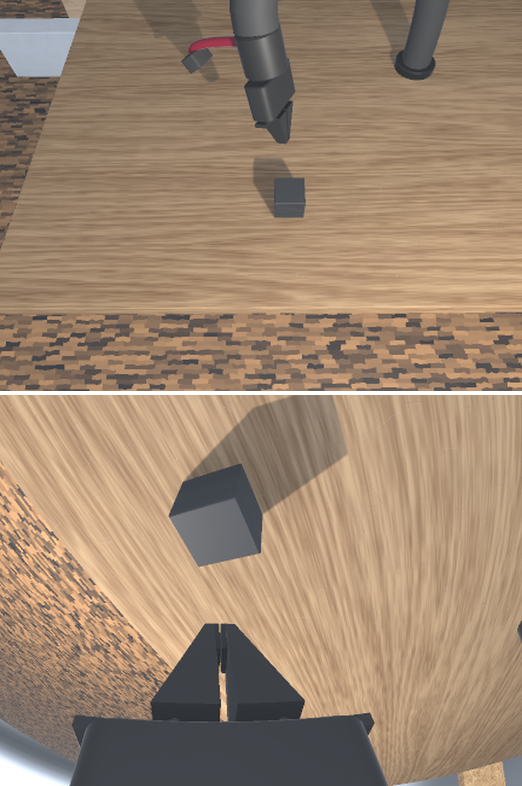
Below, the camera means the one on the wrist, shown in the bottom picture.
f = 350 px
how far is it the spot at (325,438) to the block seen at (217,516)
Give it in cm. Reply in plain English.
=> I'd say 10.4 centimetres.
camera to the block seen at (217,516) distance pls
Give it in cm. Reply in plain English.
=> Close to 24.1 centimetres.
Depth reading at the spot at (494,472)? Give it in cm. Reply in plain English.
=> Roughly 25.3 centimetres.
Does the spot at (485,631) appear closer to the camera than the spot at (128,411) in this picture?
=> No
